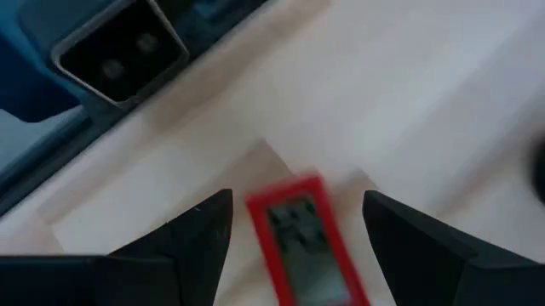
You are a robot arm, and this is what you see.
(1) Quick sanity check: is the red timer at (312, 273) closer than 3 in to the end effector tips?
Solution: Yes.
